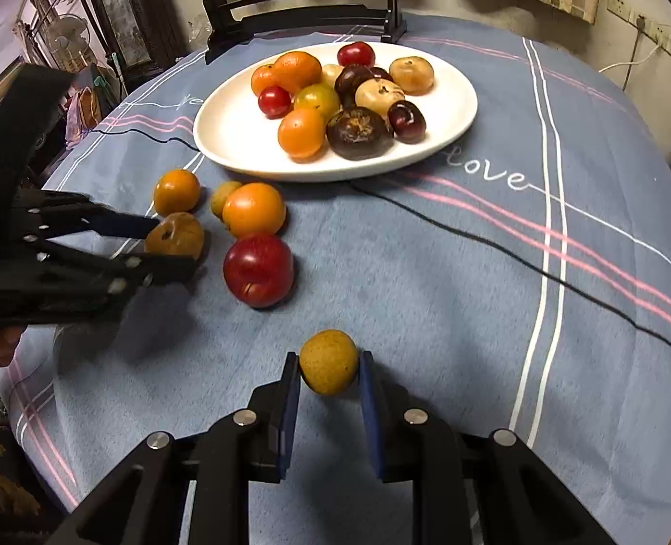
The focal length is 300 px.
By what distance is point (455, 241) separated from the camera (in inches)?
6.54

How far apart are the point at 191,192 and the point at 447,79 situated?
0.25 m

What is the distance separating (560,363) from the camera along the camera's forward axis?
12.1cm

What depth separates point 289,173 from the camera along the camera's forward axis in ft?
0.55

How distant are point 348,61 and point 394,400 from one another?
1.048ft

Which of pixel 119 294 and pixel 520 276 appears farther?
pixel 520 276

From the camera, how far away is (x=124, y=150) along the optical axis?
29.4 centimetres

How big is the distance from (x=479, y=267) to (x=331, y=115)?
0.16m

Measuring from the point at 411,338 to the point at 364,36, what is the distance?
1.626 ft

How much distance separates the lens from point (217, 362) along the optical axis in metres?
0.15

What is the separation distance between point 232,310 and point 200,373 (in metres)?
0.04

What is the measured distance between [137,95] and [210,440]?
0.60 meters

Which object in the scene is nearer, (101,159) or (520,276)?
(520,276)

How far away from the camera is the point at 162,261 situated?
5.88 inches

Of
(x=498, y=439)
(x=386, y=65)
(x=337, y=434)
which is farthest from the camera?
(x=386, y=65)

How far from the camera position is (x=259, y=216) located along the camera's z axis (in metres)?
0.17

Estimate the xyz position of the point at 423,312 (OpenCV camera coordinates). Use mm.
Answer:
(46, 21, 148)

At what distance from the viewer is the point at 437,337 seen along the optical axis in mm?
141

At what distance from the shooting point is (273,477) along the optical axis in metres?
0.06

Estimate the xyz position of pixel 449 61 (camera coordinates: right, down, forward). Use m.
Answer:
(0.147, -0.275, 0.290)

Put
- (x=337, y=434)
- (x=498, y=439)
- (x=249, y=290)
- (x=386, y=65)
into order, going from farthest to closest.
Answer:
(x=386, y=65) → (x=249, y=290) → (x=337, y=434) → (x=498, y=439)

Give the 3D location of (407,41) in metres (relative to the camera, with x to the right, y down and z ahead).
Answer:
(0.113, -0.361, 0.345)
